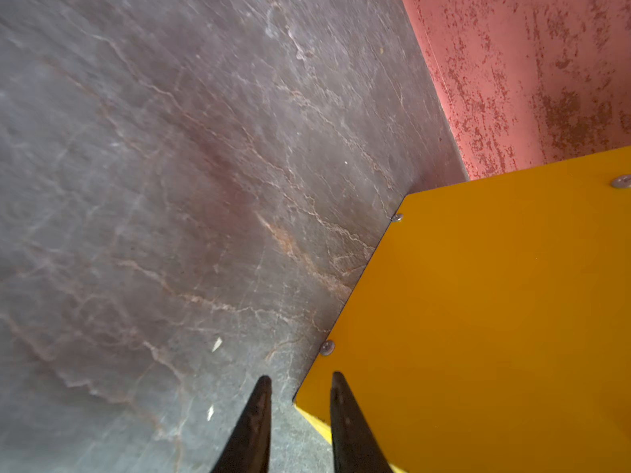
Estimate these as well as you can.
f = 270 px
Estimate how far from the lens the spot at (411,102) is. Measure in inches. 11.8 inches
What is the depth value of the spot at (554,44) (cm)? 29.6 centimetres
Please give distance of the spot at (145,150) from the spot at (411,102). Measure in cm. 27.6 centimetres
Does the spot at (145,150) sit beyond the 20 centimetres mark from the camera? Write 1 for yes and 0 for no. 0
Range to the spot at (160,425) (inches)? 4.4 inches
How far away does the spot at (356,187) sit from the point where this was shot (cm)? 22.0 centimetres
